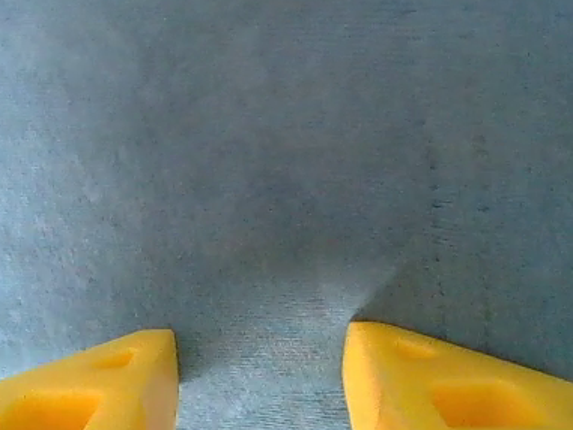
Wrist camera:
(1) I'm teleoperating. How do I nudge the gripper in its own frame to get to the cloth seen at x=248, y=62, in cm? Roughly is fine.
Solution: left by 0 / up by 5 / forward by 1
